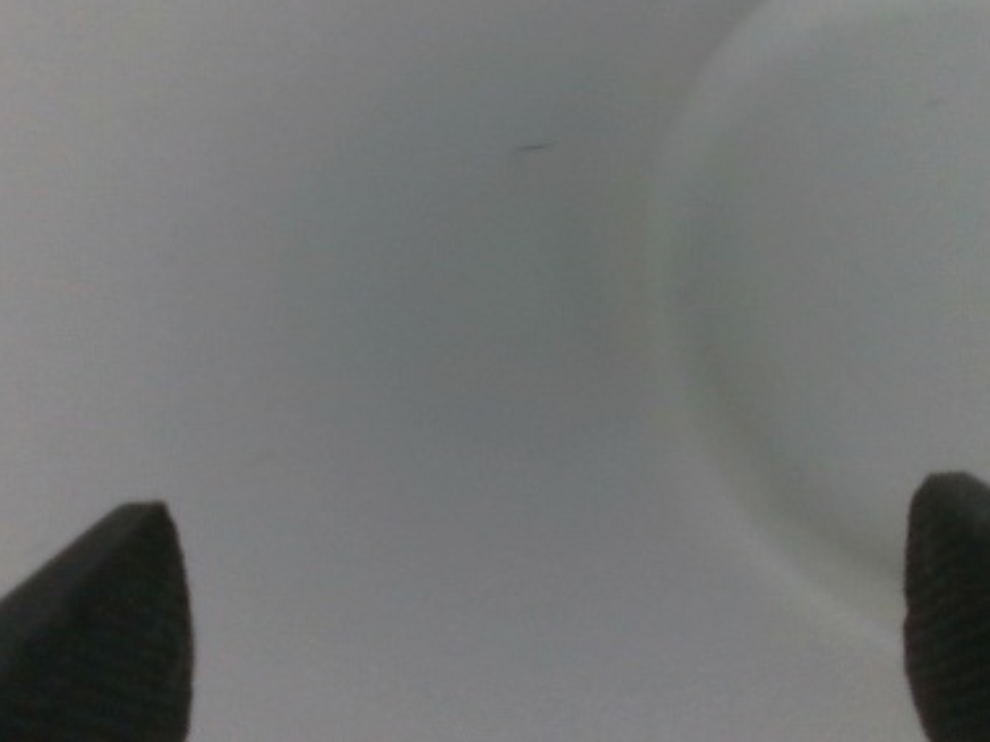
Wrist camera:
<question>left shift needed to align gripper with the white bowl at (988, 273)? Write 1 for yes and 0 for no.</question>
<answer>0</answer>
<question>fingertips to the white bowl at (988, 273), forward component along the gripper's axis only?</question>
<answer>190 mm</answer>
